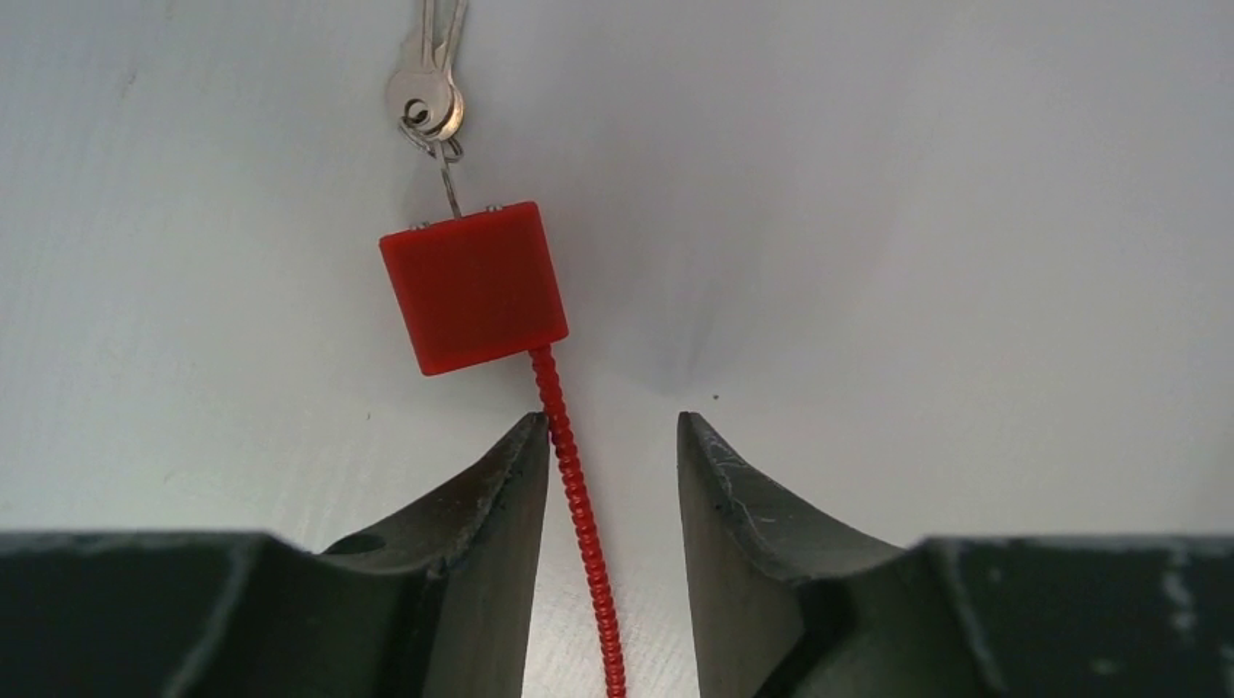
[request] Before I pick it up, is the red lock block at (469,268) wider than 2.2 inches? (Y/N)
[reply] N
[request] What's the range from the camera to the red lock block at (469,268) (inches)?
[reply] 5.1 inches
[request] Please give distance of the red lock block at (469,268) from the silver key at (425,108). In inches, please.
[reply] 1.5 inches
